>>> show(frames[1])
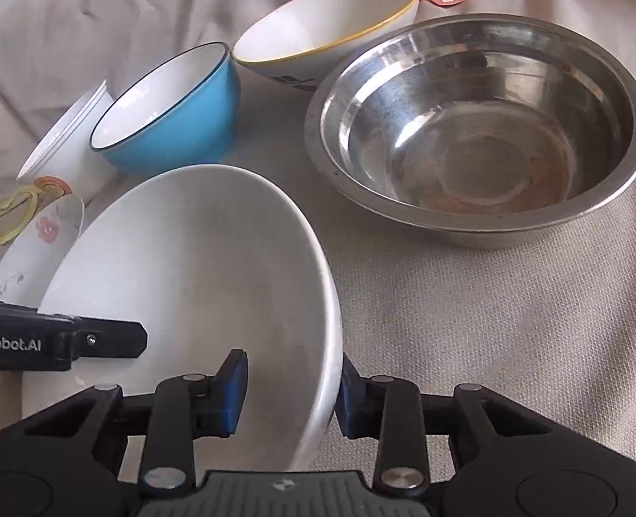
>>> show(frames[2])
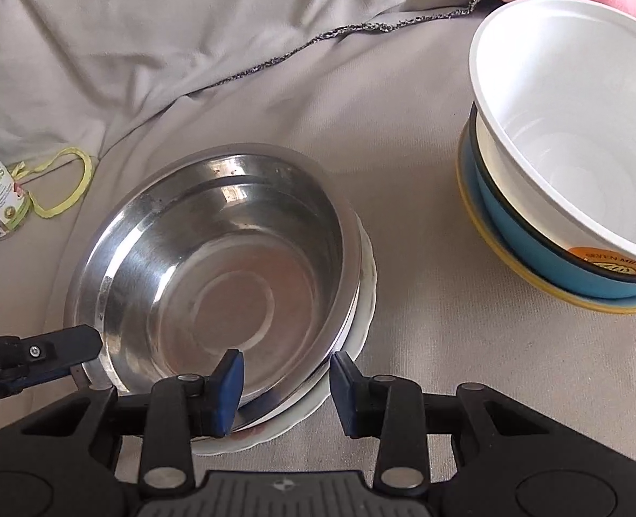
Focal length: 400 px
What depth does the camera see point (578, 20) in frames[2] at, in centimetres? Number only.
15.0
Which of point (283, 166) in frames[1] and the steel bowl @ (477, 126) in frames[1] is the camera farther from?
point (283, 166) in frames[1]
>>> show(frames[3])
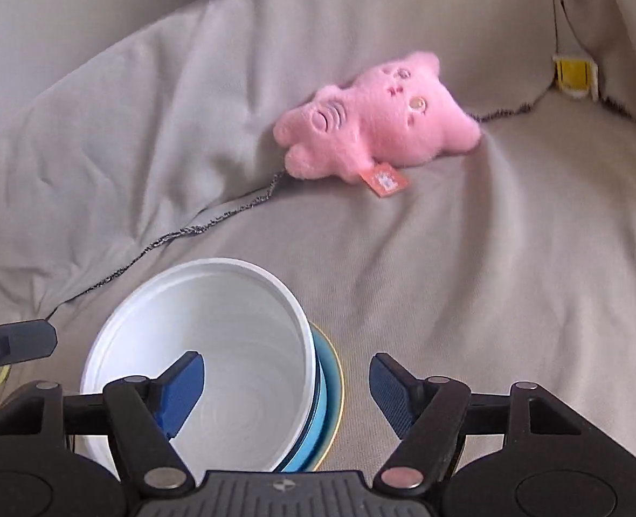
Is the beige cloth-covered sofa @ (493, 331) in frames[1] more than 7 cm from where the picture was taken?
Yes.
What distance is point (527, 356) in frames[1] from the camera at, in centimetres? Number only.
15.2
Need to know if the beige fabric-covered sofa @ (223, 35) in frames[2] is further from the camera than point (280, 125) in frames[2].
Yes.
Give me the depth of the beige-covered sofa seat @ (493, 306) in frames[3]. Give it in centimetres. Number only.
29.5
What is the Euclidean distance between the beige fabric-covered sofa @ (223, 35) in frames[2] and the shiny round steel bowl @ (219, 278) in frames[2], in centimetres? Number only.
37.5
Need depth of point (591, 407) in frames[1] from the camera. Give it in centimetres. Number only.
12.9
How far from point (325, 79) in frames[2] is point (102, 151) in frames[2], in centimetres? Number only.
34.9
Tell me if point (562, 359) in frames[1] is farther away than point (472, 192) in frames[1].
No.
